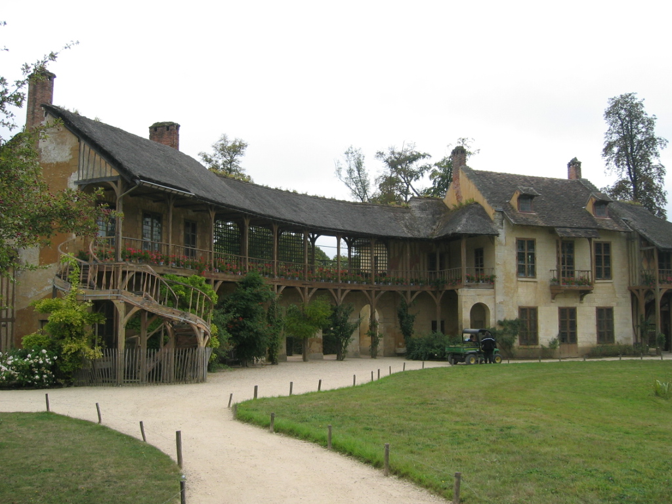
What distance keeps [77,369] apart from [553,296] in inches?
920

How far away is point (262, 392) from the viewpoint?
1748cm

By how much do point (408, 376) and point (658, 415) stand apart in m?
8.14

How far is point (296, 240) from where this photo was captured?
104ft

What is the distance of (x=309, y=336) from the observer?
28.4 metres

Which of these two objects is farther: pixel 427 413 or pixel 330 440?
pixel 427 413

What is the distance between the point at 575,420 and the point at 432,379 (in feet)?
23.3

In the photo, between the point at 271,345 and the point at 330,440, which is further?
the point at 271,345

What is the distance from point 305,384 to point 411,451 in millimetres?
9580

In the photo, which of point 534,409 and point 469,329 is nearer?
point 534,409

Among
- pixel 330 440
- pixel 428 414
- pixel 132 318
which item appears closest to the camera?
pixel 330 440

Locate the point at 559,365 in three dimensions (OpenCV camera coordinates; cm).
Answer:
(949, 481, 2692)

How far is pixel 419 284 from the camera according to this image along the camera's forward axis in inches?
1300

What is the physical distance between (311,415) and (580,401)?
26.3ft

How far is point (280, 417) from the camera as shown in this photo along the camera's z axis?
13.2m

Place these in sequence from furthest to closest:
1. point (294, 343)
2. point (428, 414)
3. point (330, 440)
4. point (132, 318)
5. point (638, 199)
point (638, 199)
point (294, 343)
point (132, 318)
point (428, 414)
point (330, 440)

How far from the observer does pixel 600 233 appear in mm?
33594

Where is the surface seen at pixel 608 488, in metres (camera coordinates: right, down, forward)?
(3.69, 3.21, 8.61)

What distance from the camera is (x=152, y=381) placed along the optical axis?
18750 mm

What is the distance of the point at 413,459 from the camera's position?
988 cm

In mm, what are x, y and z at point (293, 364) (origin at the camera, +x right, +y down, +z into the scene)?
(-1872, 4901, 27609)

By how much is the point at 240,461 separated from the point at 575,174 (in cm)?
3396

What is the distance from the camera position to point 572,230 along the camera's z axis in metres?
32.3
